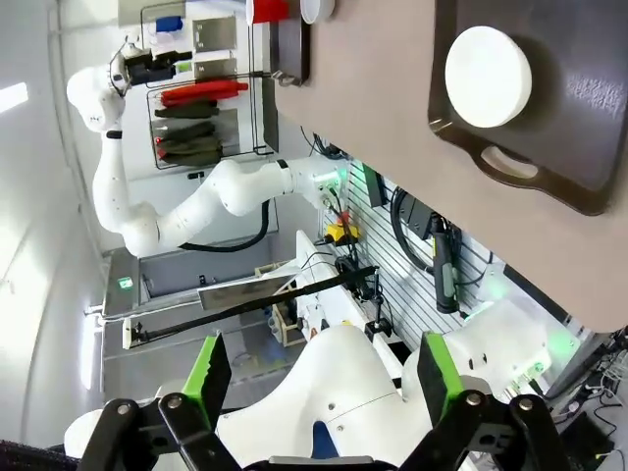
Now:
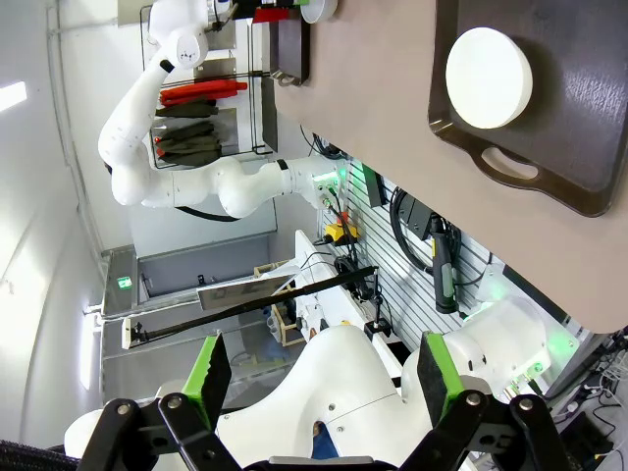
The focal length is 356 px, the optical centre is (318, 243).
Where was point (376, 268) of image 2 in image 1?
[376, 268]
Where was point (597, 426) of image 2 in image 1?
[598, 426]
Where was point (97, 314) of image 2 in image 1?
[98, 314]
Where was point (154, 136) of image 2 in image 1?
[155, 137]
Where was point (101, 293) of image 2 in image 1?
[102, 294]
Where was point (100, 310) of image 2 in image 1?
[101, 311]
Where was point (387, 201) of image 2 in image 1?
[387, 201]
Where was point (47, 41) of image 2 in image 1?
[48, 42]
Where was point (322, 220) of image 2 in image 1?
[322, 220]
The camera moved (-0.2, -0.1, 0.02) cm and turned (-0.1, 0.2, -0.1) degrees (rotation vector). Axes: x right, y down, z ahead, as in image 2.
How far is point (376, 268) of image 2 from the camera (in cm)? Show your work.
Match in image 1: (376, 268)
Lens distortion: small
With the camera's turn undone = (376, 268) rotated by (0.1, -0.2, 0.1) degrees = (375, 267)
Shift in x = 375 - 376 = -1 px, too small to triangulate
Depth by eye ~ 95.6 cm
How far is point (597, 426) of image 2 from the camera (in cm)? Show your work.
Match in image 1: (598, 426)
Lens distortion: too large to triangulate
Depth by eye ~ 87.0 cm
